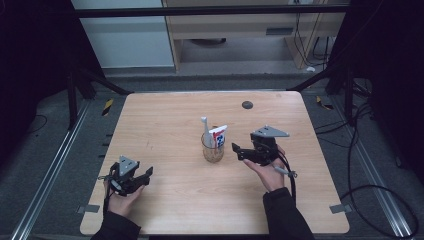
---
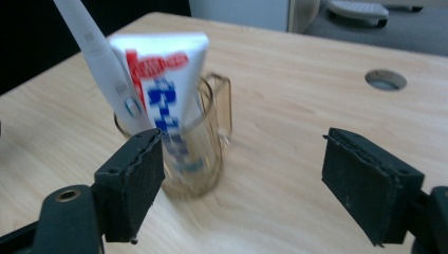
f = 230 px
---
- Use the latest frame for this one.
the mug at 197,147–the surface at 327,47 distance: 316 millimetres.
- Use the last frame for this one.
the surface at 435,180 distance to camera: 209 millimetres.
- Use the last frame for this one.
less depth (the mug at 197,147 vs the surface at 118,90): The surface at 118,90.
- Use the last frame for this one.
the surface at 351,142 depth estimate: 81 millimetres.
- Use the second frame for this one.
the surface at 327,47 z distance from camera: 384 millimetres.
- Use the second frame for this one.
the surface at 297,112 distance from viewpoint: 289 millimetres.
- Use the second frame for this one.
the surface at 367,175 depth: 71 millimetres.
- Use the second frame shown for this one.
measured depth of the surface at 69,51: 1157 millimetres.
